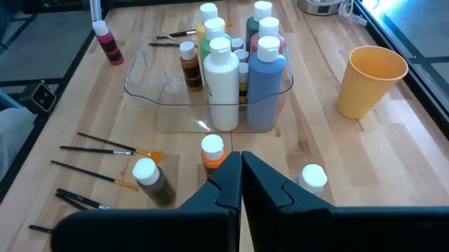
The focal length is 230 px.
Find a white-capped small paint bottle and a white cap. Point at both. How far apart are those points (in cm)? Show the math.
White-capped small paint bottle: at (311, 179), depth ≈ 24.3 cm
White cap: at (145, 171), depth ≈ 26.1 cm
Offset in the image plane ≈ 18.5 cm
Depth offset = 26.1 - 24.3 = 1.8 cm
Distance = sqrt(offset in the image plane^2 + depth offset^2) = sqrt(18.5^2 + 1.8^2) = 18.6 cm
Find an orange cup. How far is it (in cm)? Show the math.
Position in the image: (377, 66)
Opposite edges: (348, 62), (382, 96)
Apparent size = sqrt((382 - 348)^2 + (96 - 62)^2) = 48 px
Physical size ≈ 7.6 cm
Depth = focal length * physical size / apparent size = 230 * 7.6 / 48 = 36.4 cm
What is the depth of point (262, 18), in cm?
34.4
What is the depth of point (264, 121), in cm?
37.4
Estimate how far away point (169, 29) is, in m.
0.62
